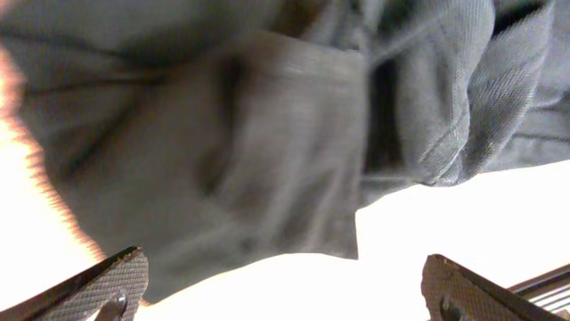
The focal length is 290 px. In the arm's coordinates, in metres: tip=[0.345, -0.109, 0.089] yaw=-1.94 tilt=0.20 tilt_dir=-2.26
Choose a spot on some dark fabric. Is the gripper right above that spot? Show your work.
Dark fabric: at (230, 119)
Going straight down, the gripper lands at: (255, 139)
Error right in the picture ≈ -0.014 m
Error up in the picture ≈ 0.019 m
Picture right, in the arm's axes = (cos(yaw), sin(yaw)) = (cos(-1.94), sin(-1.94)) = (-0.361, -0.933)
Picture up, in the arm's axes = (-sin(yaw), cos(yaw)) = (0.933, -0.361)
Move = error right × picture right + error up × picture up = -0.014 × (-0.361, -0.933) + 0.019 × (0.933, -0.361) = (0.023, 0.006) m
New position = tip + move = (0.345, -0.109) + (0.023, 0.006) = (0.368, -0.103) m
Length of the move = √(0.023² + 0.006²) = 0.024 m
Lined up (within 0.02 m)? 0.024 ≥ 0.02, so no
